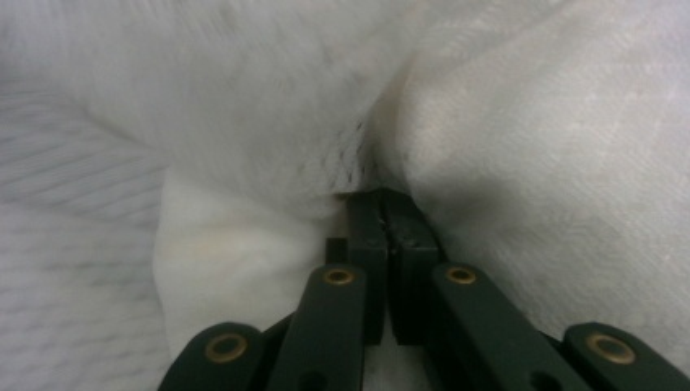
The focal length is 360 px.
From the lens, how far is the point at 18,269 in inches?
4.61

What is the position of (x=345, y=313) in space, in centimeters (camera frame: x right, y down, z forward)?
(0.0, 2.0, 6.0)

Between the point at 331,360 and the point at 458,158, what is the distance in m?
0.057

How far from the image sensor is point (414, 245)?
0.260ft

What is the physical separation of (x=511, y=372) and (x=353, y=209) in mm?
55

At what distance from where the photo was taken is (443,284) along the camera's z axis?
2.61 inches

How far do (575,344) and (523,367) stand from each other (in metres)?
0.013

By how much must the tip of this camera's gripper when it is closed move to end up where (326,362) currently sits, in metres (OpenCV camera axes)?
(-0.011, 0.018, -0.061)

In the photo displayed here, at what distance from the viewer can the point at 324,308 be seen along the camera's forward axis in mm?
60

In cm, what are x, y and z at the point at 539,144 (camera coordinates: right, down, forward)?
(4.6, -1.2, 8.4)

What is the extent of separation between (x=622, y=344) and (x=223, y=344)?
0.064m

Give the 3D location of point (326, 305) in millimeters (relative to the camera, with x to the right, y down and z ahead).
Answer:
(-3, 19, 61)

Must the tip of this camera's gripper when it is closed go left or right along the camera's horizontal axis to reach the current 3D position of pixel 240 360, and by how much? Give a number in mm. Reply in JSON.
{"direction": "left", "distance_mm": 25}

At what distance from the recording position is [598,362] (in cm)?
5.4

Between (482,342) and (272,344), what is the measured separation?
0.034 m

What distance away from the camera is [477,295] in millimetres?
63

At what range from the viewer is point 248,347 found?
2.19 inches

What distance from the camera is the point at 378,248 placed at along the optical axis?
80 millimetres

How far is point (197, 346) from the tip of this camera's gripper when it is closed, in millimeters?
67

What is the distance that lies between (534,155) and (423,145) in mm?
26

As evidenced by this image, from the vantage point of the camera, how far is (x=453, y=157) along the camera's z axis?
0.286 ft
